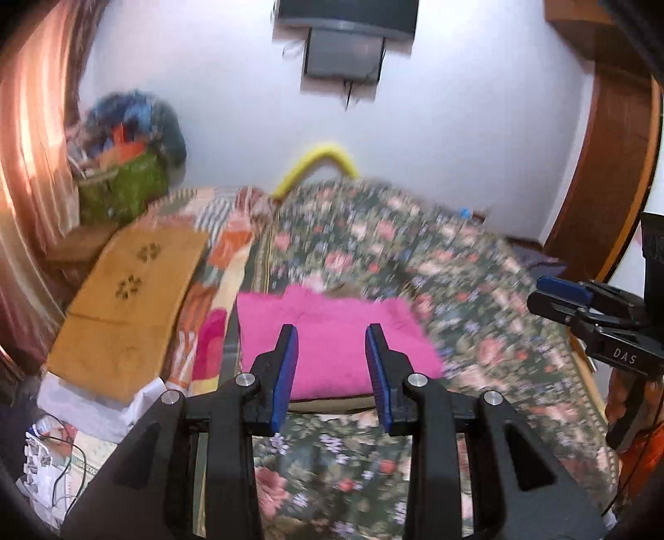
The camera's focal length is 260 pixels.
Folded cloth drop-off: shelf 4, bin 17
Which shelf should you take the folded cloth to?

Shelf 4

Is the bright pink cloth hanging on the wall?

No, it isn't.

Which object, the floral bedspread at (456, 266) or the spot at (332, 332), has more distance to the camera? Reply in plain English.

I think the floral bedspread.

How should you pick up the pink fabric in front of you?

Pinch a raised fold gently and lift slowly so the fabric doesn't drag or snag.

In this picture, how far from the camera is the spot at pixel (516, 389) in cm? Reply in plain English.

Its depth is about 30.0 cm.

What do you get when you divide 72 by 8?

Dividing 72 by 8 gives 9.

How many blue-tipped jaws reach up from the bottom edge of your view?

Two

